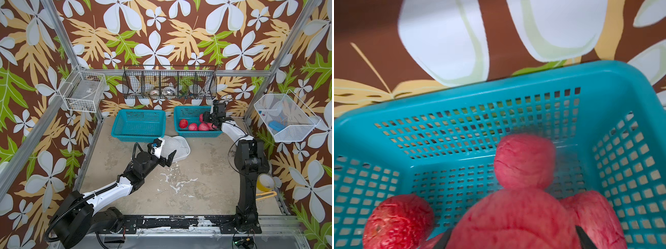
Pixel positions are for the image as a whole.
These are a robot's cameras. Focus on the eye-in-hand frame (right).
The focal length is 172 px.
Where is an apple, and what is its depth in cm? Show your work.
Pixel: (511, 221)
Edges: (449, 240), (579, 240)
Span in pixels = 579 − 449 = 130 px
Physical span ≈ 5.7 cm
Depth = focal length × physical span / span in pixels = 172 × 5.7 / 130 = 7.5 cm
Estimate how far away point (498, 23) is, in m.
0.15
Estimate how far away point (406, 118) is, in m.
0.21
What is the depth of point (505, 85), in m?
0.18
